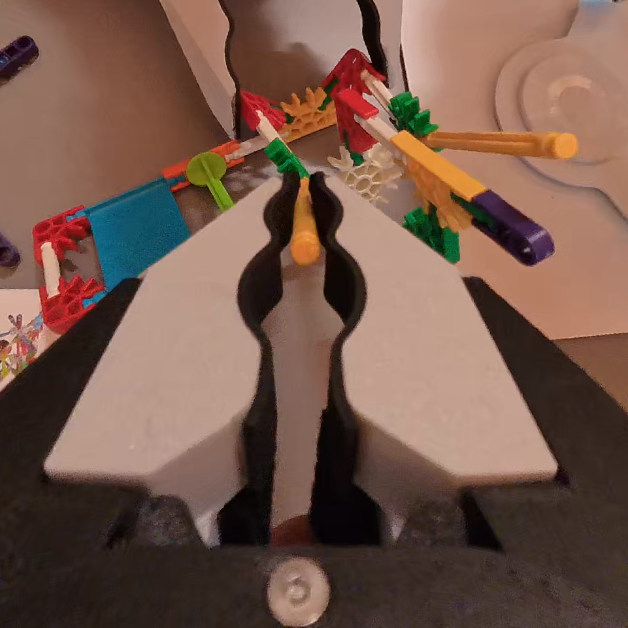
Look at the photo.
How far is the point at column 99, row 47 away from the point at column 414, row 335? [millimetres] Roughly 247mm.
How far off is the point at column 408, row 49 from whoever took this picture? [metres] Roughly 0.261m.
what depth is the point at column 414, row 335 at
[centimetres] Roughly 8.5cm.
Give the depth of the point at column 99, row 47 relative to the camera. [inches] Roughly 9.7in.
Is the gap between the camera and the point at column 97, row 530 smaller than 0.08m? Yes.
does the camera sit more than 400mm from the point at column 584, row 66 No.
